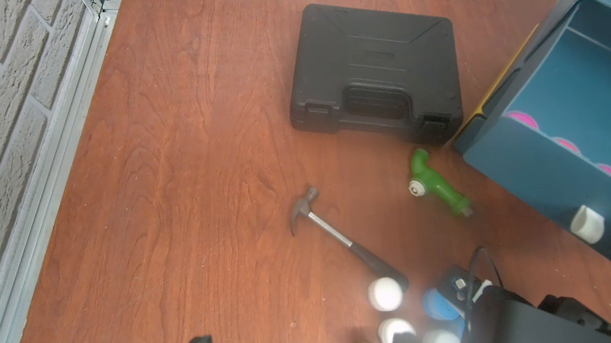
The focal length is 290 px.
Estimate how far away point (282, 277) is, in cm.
37.3
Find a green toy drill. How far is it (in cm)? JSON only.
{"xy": [426, 181], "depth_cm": 40.0}
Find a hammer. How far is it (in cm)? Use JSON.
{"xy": [379, 266], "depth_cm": 36.8}
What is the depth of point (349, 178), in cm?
42.3
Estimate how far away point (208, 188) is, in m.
0.415
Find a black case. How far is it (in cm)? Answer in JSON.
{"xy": [377, 79], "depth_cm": 40.9}
